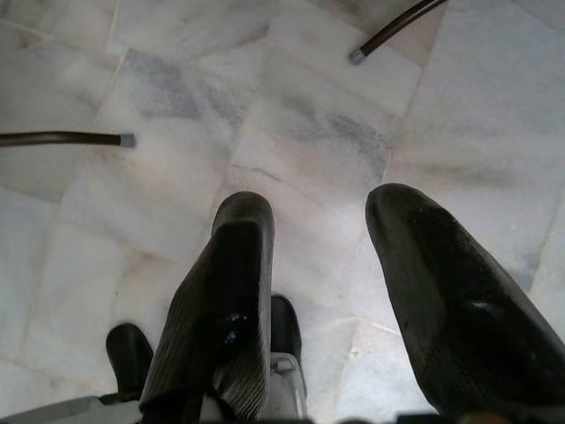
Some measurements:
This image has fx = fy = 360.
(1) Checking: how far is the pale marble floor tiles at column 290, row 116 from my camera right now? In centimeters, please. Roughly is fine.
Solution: 69 cm.
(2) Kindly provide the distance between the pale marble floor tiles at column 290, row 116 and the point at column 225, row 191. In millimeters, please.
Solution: 194 mm.
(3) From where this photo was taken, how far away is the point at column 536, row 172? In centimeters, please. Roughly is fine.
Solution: 67 cm.
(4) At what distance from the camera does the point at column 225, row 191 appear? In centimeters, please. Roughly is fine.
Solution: 67 cm.
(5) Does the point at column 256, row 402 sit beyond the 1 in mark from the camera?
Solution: Yep.
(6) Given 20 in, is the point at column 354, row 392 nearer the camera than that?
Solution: Nope.
